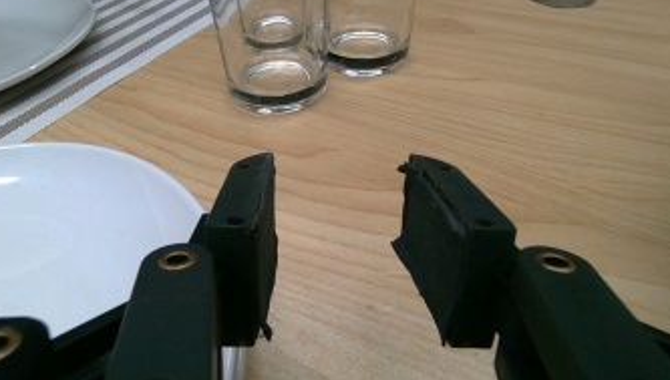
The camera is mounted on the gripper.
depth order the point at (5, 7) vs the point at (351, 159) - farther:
the point at (5, 7)
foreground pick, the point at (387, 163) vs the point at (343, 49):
the point at (387, 163)
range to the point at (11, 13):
13.1 inches
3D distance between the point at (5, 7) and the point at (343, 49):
11.8 inches
